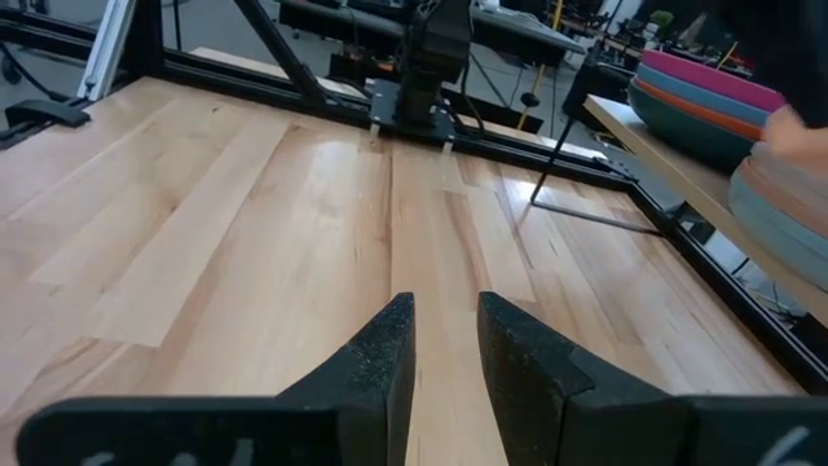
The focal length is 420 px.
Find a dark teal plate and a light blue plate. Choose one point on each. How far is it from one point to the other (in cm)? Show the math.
Dark teal plate: at (703, 140), depth ≈ 32.2 cm
Light blue plate: at (792, 241), depth ≈ 19.1 cm
Gap across the image ≈ 9.2 cm
Depth gap = 32.2 − 19.1 = 13.1 cm
Total distance = √(gap across the image² + depth gap²) = √(9.2² + 13.1²) = 16.0 cm
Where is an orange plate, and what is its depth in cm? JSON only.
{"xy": [743, 128], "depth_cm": 29.8}
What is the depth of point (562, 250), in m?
0.460
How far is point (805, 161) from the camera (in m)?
0.191
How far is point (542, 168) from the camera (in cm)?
63.1
